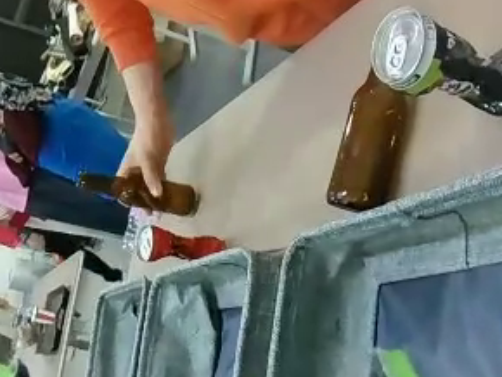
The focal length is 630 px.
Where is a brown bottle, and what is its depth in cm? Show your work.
Pixel: (362, 184)
Endpoints: (343, 137), (400, 152)
Apparent span = sqrt((400 - 343)**2 + (152 - 137)**2) = 59 px
Actual span ~ 5.6 cm
Depth = focal length * actual span / apparent span = 630 * 5.6 / 59 = 59.8 cm
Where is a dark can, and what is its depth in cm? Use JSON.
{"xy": [419, 56], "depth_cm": 38.6}
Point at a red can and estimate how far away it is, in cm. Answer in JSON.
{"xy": [158, 244], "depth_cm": 81.9}
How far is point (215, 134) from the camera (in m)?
1.048
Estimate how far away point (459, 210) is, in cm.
41.2
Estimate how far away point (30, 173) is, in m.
2.566
